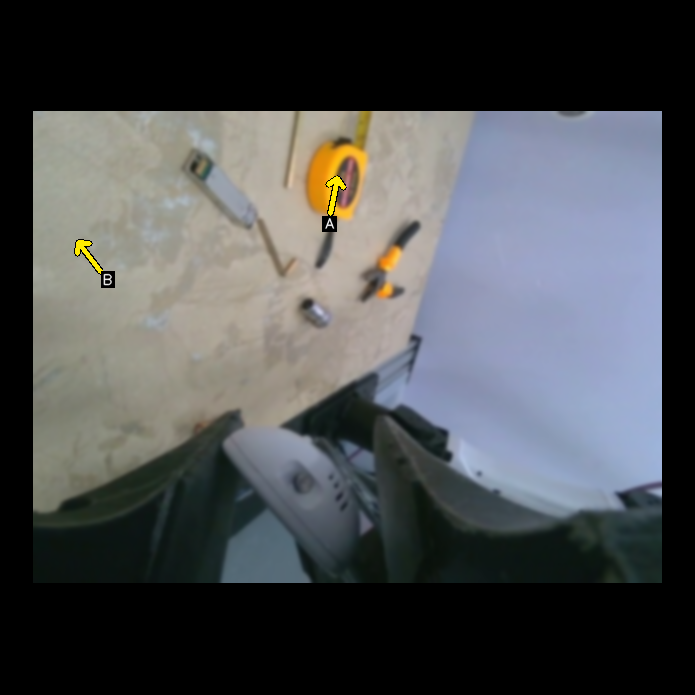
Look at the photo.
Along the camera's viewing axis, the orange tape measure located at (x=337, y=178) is 325 mm out.
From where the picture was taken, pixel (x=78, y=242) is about 187 mm away.
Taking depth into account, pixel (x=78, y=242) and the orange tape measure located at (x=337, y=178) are 198 mm apart.
